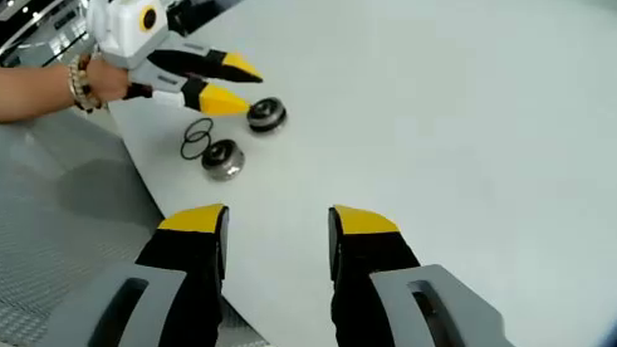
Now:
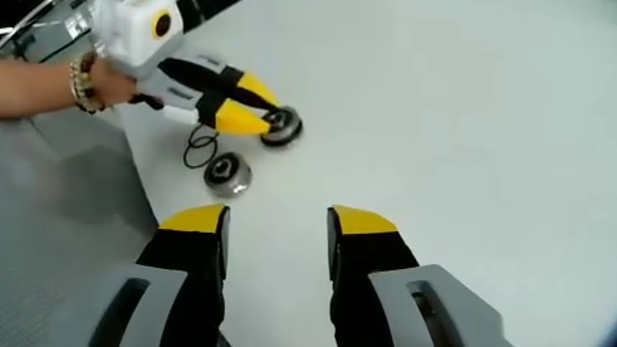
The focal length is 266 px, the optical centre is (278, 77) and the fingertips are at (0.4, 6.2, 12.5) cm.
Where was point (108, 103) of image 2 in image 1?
[104, 100]
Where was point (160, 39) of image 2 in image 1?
[147, 32]
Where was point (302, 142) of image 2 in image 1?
[288, 128]
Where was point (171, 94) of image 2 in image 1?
[159, 81]
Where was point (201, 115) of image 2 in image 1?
[186, 98]
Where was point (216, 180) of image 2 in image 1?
[212, 163]
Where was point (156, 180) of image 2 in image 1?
[155, 175]
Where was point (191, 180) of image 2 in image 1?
[188, 171]
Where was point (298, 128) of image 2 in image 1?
[282, 115]
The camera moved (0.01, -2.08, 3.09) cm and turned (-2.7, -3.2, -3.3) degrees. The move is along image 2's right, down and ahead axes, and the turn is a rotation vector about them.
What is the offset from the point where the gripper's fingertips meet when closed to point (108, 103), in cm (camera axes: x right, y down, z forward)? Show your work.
Match in image 1: (104, 100)
Lens distortion: too large to triangulate
Depth by eye ≈ 25.6 cm
Right of the camera ≈ -19.2 cm
Down from the camera ≈ 2.9 cm
Offset = (right, down, depth) - fingertips = (-19.2, 2.9, 25.6) - (0.4, 6.2, 12.5) = (-19.6, -3.3, 13.1) cm
Between the fingers? no
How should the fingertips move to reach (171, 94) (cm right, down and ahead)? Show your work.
Match in image 1: (159, 81)
Lens distortion: too large to triangulate
Depth by eye ≈ 22.5 cm
Right of the camera ≈ -9.6 cm
Down from the camera ≈ 1.5 cm
Offset = (right, down, depth) - fingertips = (-9.6, 1.5, 22.5) - (0.4, 6.2, 12.5) = (-10.0, -4.7, 10.0) cm
Between the fingers? no
